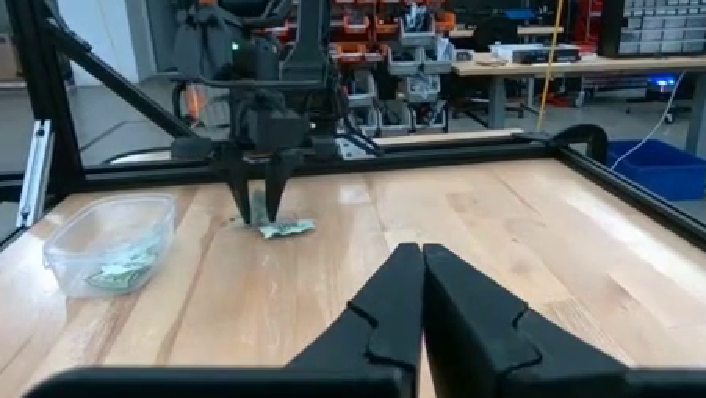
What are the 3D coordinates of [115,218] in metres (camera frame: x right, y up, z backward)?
(-0.275, -0.022, -0.594)

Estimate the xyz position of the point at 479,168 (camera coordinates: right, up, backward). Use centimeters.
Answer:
(18.4, 4.5, -73.0)

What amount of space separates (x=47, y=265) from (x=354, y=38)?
186.9cm

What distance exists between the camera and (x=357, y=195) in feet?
2.142

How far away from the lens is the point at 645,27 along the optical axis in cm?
224.5

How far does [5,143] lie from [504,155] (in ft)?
11.771

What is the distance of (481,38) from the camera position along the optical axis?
2.896 m

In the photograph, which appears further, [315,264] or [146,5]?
[146,5]

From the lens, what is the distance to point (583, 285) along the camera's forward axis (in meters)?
0.435

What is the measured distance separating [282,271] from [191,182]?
0.997 ft

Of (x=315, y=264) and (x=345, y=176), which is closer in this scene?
(x=315, y=264)

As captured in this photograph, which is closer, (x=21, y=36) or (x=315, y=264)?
(x=315, y=264)

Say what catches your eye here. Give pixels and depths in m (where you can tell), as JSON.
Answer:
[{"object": "rounded-rectangular bin", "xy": [113, 240]}, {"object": "sachet", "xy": [284, 227], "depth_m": 0.565}]

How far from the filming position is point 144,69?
486.2 centimetres

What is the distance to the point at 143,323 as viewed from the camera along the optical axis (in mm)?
415

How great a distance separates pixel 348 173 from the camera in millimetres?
733

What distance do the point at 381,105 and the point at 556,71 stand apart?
31.08 inches

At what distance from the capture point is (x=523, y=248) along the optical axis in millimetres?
501
